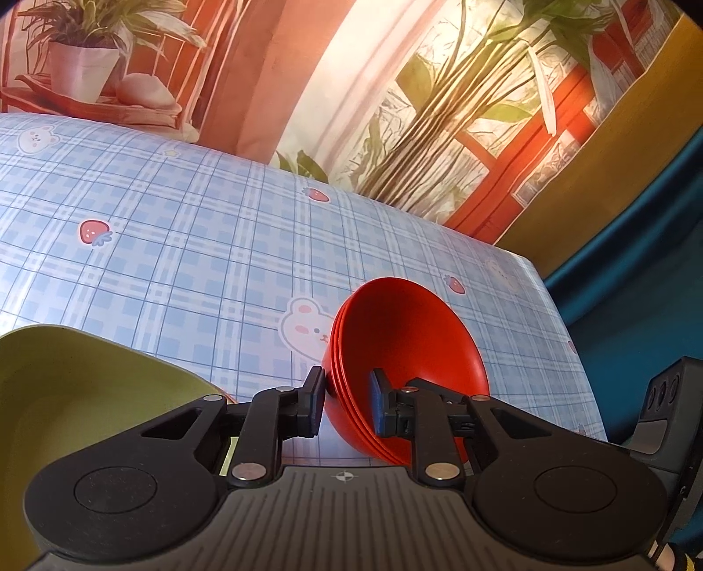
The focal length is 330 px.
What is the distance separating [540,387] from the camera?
32.6 centimetres

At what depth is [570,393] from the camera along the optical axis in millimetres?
357

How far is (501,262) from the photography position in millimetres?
468

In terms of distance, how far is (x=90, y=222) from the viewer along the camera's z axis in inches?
7.16

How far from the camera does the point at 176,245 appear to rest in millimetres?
212

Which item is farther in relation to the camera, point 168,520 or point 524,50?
point 524,50

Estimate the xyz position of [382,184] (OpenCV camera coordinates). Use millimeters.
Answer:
(47, -162, 455)

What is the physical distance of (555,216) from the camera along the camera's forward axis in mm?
564

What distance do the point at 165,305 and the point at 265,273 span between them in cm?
7.9

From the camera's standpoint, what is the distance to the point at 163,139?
0.278m

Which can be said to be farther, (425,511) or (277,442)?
(277,442)

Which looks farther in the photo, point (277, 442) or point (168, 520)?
point (277, 442)

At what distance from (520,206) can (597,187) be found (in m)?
0.235

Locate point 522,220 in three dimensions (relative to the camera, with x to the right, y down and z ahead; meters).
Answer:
(0.300, -0.132, 0.510)

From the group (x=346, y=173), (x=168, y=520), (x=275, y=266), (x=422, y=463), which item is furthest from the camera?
(x=346, y=173)

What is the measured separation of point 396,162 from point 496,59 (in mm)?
204

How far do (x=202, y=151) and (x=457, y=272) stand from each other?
1.033ft

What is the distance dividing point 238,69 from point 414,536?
0.431m

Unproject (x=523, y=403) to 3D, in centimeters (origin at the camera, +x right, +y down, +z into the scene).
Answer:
(17.9, 11.1, 29.3)

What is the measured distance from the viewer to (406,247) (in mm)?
350

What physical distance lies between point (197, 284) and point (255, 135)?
10.85 inches

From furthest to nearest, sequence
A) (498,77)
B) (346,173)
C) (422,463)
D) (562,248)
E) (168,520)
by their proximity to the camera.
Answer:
(562,248), (346,173), (498,77), (422,463), (168,520)

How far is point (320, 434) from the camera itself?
186 mm
